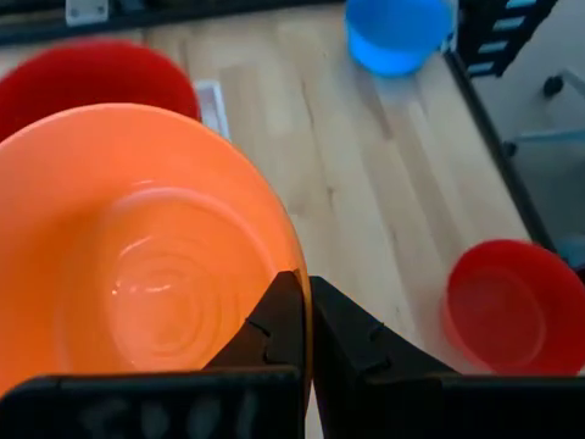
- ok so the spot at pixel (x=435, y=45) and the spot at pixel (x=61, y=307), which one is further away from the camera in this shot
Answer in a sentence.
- Of the spot at pixel (x=435, y=45) and the spot at pixel (x=61, y=307), the more distant from the viewpoint is the spot at pixel (x=435, y=45).
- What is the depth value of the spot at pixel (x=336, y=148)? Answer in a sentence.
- From the viewpoint of this photo, the spot at pixel (x=336, y=148) is 432 mm away.
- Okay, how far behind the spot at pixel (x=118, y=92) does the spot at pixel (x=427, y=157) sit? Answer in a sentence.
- Relative to the spot at pixel (x=118, y=92), the spot at pixel (x=427, y=157) is further back by 195 mm.
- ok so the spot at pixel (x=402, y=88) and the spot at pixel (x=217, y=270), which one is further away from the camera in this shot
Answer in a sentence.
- Of the spot at pixel (x=402, y=88) and the spot at pixel (x=217, y=270), the one sitting further away is the spot at pixel (x=402, y=88).
